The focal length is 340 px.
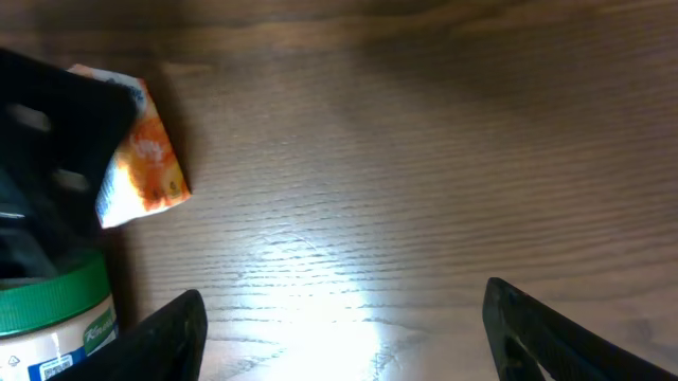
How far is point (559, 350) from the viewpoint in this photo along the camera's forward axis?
66 millimetres

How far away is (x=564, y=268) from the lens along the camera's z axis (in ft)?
0.683

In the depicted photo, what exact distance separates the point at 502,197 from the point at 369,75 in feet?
0.349

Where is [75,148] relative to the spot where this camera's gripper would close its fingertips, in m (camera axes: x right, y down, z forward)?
(-0.095, -0.050, 0.030)

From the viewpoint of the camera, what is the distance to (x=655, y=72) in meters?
0.187

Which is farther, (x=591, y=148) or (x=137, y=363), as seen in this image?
(x=591, y=148)

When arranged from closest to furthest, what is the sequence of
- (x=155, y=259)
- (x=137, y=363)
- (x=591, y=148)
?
(x=137, y=363) → (x=591, y=148) → (x=155, y=259)

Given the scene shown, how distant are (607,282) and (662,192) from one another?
61 mm

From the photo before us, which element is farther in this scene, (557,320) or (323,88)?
(323,88)

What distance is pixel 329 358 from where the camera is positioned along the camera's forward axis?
0.228 m

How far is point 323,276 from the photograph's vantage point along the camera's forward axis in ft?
0.716

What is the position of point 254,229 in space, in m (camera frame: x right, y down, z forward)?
(-0.051, 0.025, 0.216)

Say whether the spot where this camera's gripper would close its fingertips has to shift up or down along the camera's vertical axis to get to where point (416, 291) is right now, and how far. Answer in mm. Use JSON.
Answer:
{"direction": "down", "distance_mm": 30}

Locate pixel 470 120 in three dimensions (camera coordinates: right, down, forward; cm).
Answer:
(7.8, -3.9, 19.7)

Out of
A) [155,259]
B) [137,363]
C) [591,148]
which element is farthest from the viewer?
[155,259]

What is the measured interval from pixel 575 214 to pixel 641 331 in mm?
89

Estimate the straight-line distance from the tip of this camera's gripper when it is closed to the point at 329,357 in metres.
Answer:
0.154

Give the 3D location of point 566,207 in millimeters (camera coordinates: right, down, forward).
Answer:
(137, 11, 202)

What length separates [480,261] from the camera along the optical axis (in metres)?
0.211

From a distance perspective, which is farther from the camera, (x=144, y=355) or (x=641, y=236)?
(x=641, y=236)

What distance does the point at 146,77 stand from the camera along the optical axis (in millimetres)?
204

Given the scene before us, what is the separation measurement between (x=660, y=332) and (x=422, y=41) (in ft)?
0.757

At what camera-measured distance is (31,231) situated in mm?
109

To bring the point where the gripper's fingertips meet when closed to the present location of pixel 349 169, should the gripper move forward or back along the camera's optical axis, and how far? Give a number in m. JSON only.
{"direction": "forward", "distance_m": 0.111}

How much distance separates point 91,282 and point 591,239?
0.292 m

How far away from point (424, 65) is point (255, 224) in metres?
0.138

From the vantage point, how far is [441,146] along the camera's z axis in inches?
7.89
